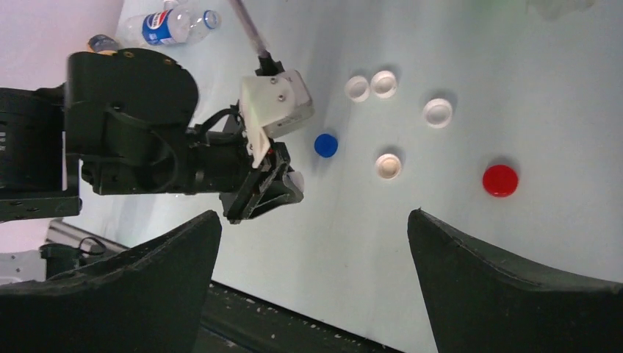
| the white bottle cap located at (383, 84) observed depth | 39 cm |
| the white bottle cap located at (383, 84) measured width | 3 cm |
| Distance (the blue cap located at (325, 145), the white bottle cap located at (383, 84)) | 10 cm |
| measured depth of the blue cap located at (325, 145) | 41 cm |
